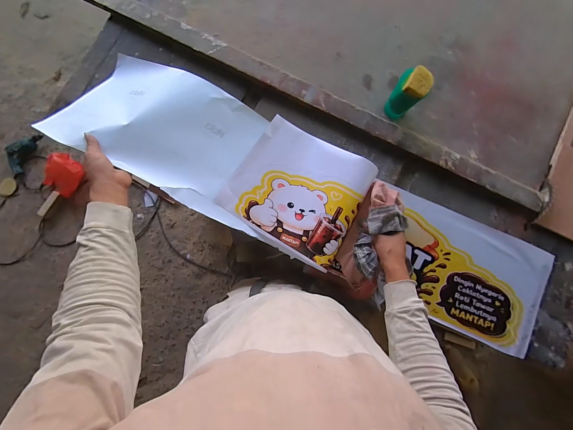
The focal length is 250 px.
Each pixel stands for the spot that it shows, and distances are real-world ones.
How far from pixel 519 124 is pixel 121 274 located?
1025 millimetres

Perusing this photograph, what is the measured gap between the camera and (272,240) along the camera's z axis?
1.941 ft

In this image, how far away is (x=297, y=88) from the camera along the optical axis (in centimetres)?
67.8

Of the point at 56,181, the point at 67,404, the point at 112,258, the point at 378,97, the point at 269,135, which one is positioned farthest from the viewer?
the point at 56,181

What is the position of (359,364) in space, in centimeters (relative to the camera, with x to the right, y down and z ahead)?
(8.1, 16.6, 28.0)

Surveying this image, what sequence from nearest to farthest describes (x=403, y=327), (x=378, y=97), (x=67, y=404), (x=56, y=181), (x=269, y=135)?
(x=67, y=404) < (x=403, y=327) < (x=269, y=135) < (x=378, y=97) < (x=56, y=181)

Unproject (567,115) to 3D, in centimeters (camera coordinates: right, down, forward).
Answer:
(82.8, -29.3, 74.6)

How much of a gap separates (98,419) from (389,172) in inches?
28.31

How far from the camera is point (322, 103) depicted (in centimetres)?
68.0

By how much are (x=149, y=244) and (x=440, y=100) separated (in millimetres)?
1609

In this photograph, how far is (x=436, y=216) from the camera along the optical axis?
0.684m

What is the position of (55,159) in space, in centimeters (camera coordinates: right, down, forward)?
(-129.8, -30.9, 141.8)

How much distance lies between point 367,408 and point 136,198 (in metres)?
1.661

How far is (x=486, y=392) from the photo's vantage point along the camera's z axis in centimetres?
144.1

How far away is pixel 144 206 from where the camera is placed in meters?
1.574

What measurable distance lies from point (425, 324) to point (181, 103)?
2.216 feet

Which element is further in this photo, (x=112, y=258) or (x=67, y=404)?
(x=112, y=258)

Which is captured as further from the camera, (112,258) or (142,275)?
(142,275)

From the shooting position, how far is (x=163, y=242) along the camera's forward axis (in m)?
1.532

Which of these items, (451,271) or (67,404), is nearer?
(67,404)

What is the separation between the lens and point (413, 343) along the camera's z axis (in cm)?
43.4

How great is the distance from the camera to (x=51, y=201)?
1.477 m

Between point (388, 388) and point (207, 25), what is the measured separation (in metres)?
0.904
